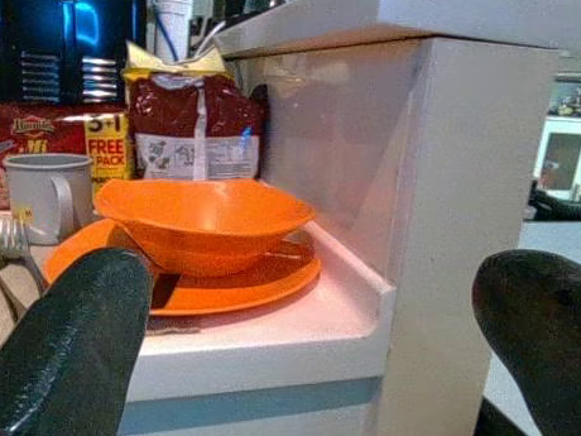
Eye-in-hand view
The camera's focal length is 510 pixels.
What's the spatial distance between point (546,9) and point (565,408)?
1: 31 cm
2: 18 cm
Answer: 1
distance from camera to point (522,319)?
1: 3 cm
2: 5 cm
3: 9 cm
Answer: 3
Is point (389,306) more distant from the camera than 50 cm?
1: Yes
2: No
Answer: 2
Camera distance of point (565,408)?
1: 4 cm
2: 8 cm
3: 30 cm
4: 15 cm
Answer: 2
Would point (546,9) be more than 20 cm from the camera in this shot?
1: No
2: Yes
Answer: 2
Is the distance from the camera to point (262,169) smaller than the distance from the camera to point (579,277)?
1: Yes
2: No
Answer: 2
